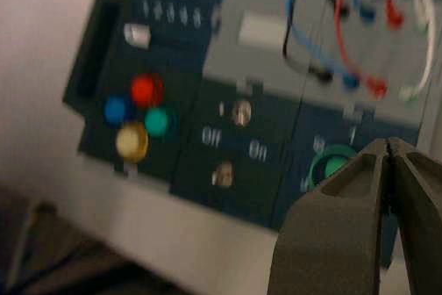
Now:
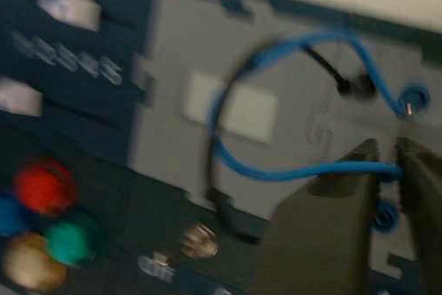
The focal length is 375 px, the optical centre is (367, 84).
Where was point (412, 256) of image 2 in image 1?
[367, 105]
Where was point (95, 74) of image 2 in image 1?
[186, 21]
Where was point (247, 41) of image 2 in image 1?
out of view
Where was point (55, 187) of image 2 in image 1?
[155, 87]
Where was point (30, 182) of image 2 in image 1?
[140, 84]
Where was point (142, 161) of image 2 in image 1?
[209, 66]
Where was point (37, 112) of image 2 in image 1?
[148, 46]
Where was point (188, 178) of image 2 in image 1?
[238, 76]
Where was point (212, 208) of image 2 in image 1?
[250, 92]
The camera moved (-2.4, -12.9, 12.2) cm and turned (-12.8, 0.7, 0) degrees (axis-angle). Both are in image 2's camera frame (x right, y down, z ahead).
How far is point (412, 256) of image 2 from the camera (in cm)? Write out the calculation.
In image 1: (367, 105)
Lens distortion: small
Corrected for the turn = (367, 105) rotated by (12.8, -0.7, 0) degrees = (362, 21)
Shift in y = 21 - 256 = -235 px
Pixels from centre = 21 - 84 = -63 px
Depth = (focal length · move down - pixels from centre · move ahead) / shift = (375 · (-12.9) - (-63) · 12.2) / (-235) = (-4837.5 - (-768.6)) / (-235) = -4068.9 / (-235) = 17.3 cm
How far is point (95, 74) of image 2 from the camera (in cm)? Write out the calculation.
In image 1: (186, 21)
Lens distortion: small
Corrected for the turn = (186, 21) rotated by (12.8, -0.7, 0) degrees = (168, -71)
Shift in y = -71 - 74 = -145 px
Pixels from centre = -71 - 84 = -155 px
Depth = (focal length · move down - pixels from centre · move ahead) / shift = (375 · (-12.9) - (-155) · 12.2) / (-145) = (-4837.5 - (-1891)) / (-145) = -2946.5 / (-145) = 20.3 cm
